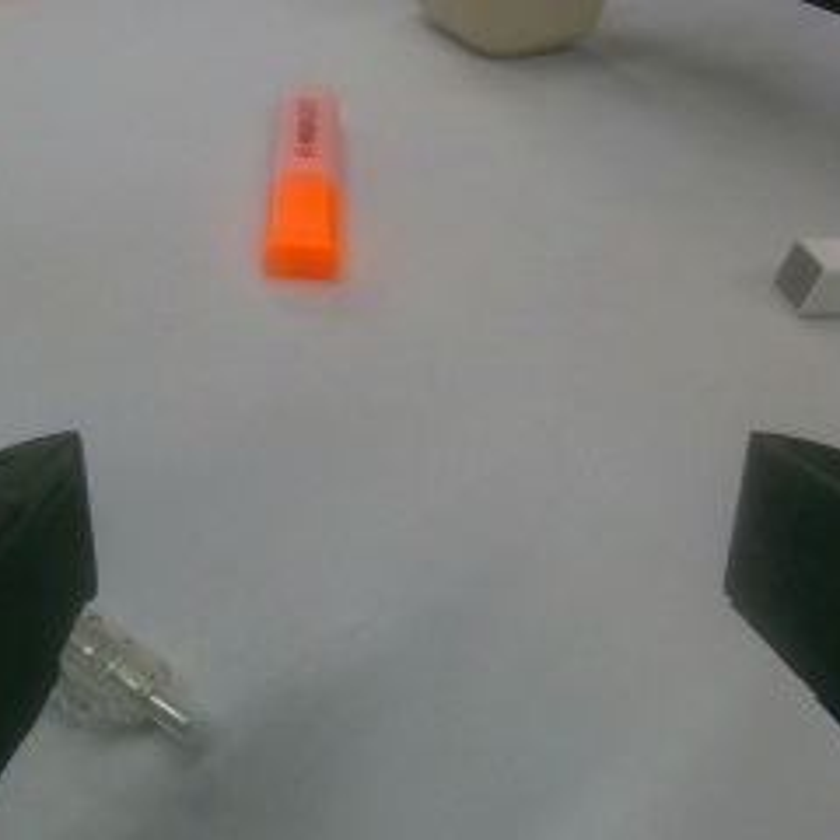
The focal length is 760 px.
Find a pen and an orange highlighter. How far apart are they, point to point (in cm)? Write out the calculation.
Pen: at (110, 691), depth: about 13.9 cm
Orange highlighter: at (302, 229), depth: about 23.3 cm
Difference across the image: about 11.2 cm
Depth difference = 23.3 - 13.9 = 9.4 cm
Straight-line distance = sqrt(difference across the image^2 + depth difference^2) = sqrt(11.2^2 + 9.4^2) = 14.6 cm
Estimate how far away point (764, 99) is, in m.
0.389
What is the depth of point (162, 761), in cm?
13.3
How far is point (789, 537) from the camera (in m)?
0.081
